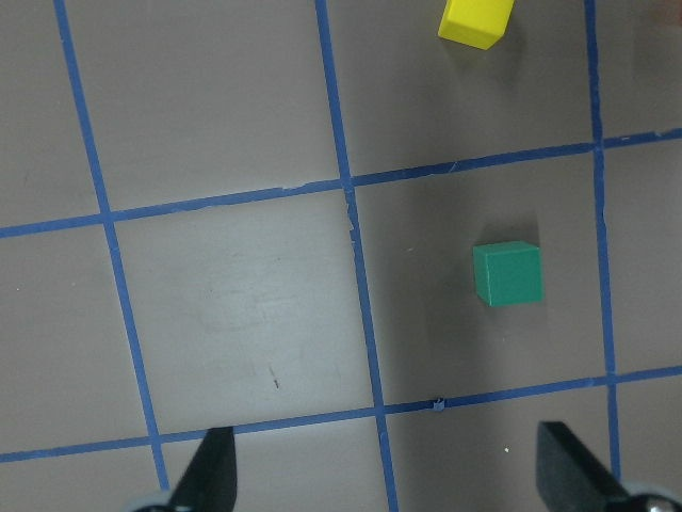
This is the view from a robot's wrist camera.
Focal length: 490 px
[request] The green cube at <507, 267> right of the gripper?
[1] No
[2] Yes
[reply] [2] Yes
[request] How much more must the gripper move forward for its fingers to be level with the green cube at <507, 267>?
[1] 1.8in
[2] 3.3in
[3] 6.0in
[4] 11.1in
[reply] [4] 11.1in
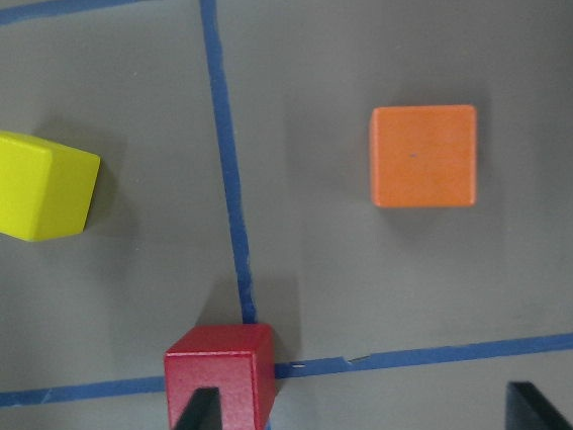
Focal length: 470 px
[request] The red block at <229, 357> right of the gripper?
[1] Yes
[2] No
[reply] [2] No
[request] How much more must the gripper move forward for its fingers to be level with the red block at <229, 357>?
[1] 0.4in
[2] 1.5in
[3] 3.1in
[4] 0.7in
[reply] [3] 3.1in
